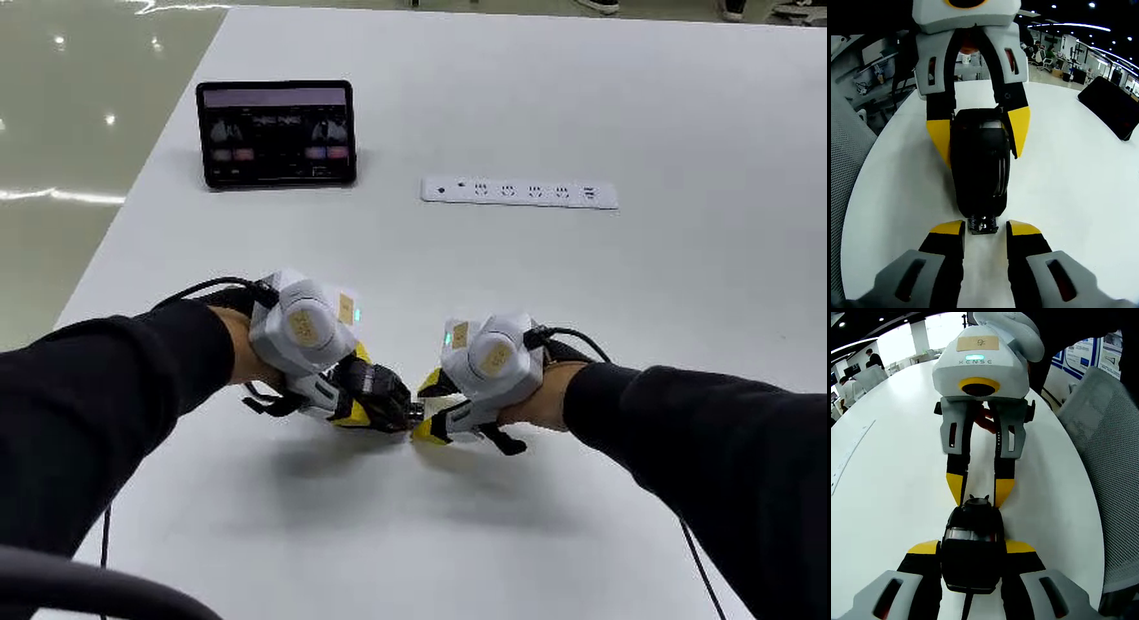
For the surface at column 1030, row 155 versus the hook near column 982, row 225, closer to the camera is the hook near column 982, row 225.
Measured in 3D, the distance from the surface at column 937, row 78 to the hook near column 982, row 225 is 129 mm.
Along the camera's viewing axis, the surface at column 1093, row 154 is 190 mm out.
